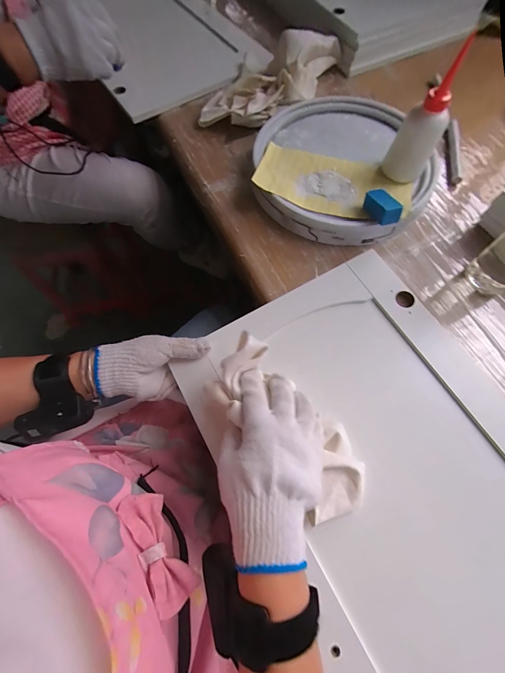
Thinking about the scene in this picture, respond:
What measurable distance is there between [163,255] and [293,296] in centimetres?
74.3

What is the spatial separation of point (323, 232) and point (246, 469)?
1.144 feet

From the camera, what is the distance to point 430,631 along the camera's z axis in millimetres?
345

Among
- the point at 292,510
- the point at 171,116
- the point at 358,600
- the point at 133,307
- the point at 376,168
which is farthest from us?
the point at 133,307

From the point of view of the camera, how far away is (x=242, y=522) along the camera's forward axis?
0.223m

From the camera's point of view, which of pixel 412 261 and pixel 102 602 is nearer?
pixel 102 602

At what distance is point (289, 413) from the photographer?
27.6cm

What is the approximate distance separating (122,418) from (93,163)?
519mm

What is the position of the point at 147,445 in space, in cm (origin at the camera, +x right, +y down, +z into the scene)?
(-15.3, 15.8, 42.4)

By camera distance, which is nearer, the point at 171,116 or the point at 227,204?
the point at 227,204

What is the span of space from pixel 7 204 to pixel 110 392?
1.989ft

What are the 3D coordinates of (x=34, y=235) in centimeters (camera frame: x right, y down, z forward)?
(-69.3, -31.9, 92.7)

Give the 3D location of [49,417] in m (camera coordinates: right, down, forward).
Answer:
(-0.213, 0.085, 0.307)

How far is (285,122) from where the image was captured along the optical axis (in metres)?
0.516

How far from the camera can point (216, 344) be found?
1.288 ft

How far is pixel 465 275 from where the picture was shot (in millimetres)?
432

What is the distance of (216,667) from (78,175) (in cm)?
80.3

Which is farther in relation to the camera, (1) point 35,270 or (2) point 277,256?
(1) point 35,270

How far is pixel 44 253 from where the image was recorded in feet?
3.238

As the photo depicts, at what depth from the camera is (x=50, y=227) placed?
35.11 inches

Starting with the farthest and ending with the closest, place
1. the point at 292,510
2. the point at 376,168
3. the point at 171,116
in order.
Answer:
the point at 171,116 > the point at 376,168 > the point at 292,510

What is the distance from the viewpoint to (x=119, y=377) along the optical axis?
1.128 ft

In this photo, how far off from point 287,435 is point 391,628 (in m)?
0.322
